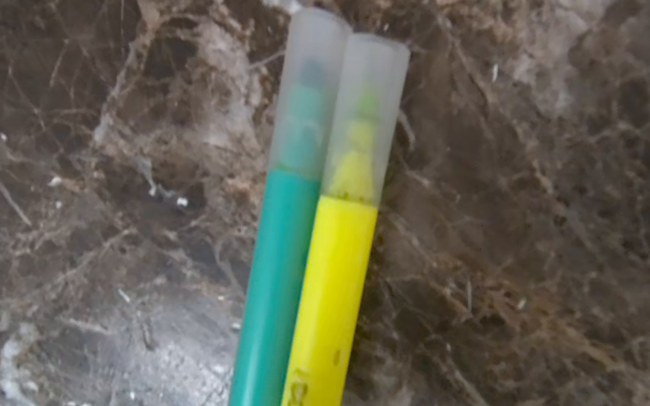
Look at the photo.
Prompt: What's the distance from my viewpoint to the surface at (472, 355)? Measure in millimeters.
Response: Approx. 114 mm

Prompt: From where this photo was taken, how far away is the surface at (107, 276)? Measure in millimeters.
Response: Approx. 132 mm

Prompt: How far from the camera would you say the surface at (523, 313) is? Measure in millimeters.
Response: Approx. 111 mm

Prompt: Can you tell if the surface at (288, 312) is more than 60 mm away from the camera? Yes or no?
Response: Yes

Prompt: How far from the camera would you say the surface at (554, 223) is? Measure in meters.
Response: Approx. 0.110 m

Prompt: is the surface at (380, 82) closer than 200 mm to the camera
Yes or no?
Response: Yes

